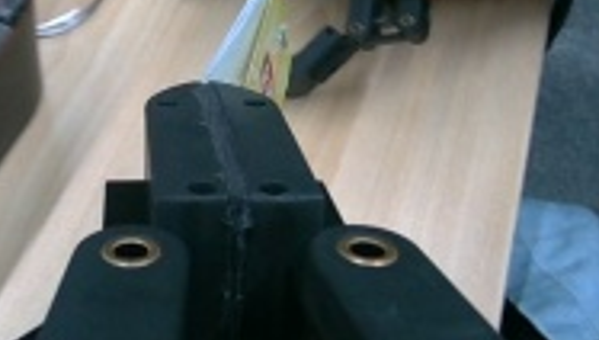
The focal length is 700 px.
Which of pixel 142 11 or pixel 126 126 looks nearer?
pixel 126 126

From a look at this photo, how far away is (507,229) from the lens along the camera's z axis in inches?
13.22

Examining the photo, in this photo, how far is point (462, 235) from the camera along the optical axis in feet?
1.077

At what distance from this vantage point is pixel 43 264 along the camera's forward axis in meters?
0.271

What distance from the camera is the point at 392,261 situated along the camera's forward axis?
0.268 ft

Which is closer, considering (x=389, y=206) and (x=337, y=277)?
(x=337, y=277)

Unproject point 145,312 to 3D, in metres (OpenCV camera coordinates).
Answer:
(-0.015, 0.014, 0.068)

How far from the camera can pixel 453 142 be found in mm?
359

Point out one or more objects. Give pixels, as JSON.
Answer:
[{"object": "packet", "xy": [254, 46]}]

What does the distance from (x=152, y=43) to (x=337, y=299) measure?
30.0 centimetres

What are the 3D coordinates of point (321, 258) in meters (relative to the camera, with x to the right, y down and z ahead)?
(0.002, 0.010, 0.081)

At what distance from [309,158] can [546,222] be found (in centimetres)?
16.1

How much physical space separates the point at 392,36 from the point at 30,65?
6.32 inches

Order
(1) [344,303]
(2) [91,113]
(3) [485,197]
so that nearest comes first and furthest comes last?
(1) [344,303], (2) [91,113], (3) [485,197]

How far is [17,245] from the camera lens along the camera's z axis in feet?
0.896

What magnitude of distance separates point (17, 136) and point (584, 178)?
1.085 metres

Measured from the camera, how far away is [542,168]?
47.74 inches

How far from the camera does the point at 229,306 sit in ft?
0.295
